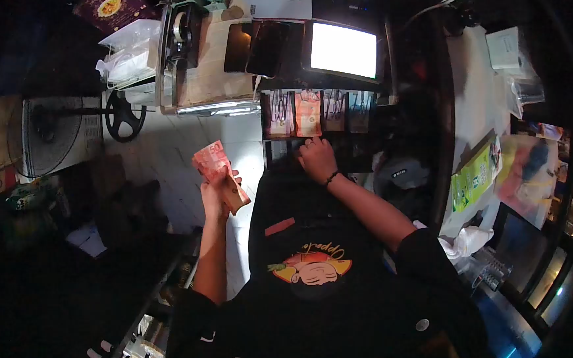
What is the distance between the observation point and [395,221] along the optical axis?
327 millimetres

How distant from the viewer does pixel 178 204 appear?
1.307 meters

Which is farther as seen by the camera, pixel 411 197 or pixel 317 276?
pixel 411 197

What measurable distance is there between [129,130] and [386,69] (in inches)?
61.49

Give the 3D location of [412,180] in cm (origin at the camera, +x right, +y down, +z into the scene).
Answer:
(50.2, 0.7, 69.2)

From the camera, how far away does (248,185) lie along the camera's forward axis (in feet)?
4.122

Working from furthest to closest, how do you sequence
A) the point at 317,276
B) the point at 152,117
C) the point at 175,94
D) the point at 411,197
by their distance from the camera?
the point at 152,117, the point at 411,197, the point at 175,94, the point at 317,276

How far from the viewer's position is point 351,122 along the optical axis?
1.704 ft

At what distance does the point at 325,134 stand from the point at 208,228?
1.282 ft

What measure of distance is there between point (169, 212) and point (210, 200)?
3.857 feet

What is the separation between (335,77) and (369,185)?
0.492m

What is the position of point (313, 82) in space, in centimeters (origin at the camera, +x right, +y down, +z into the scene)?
(6.3, -22.7, 43.5)

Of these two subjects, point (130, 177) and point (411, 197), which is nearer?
point (411, 197)

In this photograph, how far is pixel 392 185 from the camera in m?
0.746

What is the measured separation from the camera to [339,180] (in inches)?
17.14

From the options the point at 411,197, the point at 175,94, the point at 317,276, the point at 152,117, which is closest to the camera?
the point at 317,276

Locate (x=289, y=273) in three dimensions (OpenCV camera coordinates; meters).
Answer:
(0.004, 0.124, 0.246)

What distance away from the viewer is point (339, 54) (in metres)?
0.402

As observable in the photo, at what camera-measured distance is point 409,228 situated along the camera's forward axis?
316 mm

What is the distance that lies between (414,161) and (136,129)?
65.01 inches

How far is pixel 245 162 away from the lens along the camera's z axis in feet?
4.052

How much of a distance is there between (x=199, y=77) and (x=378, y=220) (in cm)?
58.8

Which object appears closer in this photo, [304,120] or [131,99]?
[304,120]
